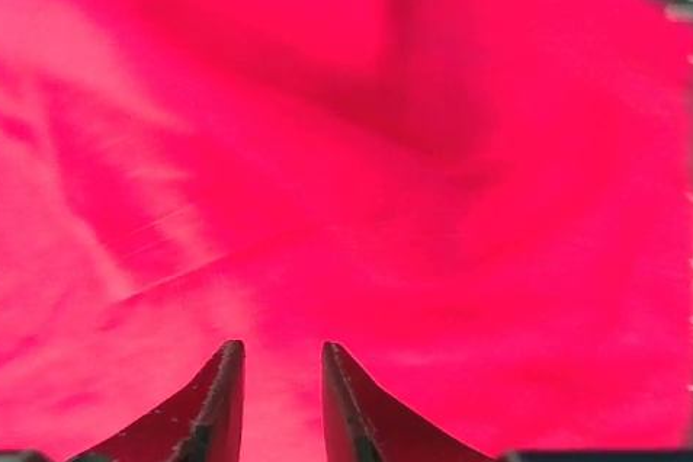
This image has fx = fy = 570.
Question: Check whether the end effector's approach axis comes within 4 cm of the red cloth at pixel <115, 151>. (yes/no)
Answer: No

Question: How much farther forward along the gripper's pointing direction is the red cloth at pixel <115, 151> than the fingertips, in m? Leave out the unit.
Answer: 0.092

